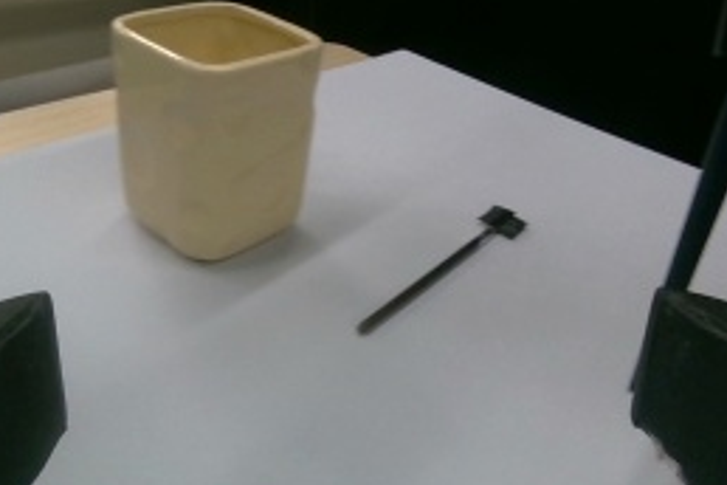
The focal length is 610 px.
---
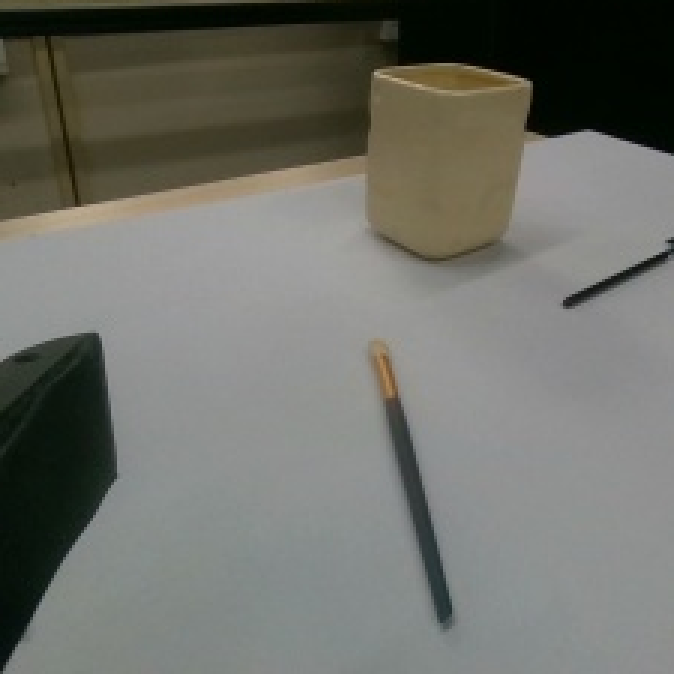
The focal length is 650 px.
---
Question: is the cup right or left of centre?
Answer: right

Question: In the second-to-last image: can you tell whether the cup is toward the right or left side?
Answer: left

